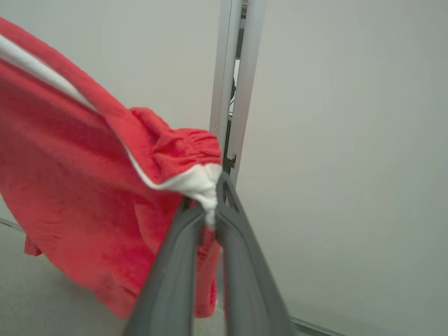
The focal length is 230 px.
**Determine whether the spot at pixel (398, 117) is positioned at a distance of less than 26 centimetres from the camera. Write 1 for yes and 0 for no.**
0

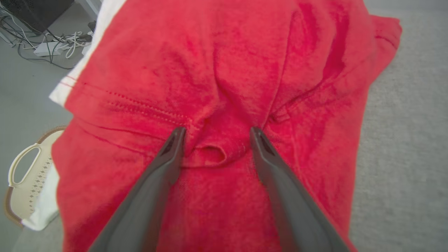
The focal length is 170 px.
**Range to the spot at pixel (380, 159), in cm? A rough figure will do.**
The camera is 10 centimetres from the spot at pixel (380, 159).

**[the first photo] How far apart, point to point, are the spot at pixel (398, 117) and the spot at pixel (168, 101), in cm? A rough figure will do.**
My estimate is 44 centimetres.

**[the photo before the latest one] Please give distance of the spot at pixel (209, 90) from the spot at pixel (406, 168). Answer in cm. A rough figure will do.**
About 40 centimetres.

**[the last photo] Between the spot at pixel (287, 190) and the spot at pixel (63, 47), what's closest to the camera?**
The spot at pixel (287, 190) is nearer the lens.

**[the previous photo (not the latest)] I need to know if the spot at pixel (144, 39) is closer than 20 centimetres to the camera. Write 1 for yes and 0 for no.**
0

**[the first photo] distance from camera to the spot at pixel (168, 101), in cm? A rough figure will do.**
The depth is 49 centimetres.

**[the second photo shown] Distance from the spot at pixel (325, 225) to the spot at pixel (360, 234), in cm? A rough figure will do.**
It comes to 5 centimetres.

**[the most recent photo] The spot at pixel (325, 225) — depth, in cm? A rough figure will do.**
About 5 centimetres from the camera.

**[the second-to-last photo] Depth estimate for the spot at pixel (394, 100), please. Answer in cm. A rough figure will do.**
It's 39 centimetres away.

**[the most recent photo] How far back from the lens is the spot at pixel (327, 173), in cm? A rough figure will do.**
Depth: 9 centimetres.

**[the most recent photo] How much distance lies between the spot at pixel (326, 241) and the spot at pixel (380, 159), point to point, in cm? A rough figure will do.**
It's about 8 centimetres.

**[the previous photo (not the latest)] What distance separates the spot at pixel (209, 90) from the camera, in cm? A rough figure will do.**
Depth: 46 centimetres.

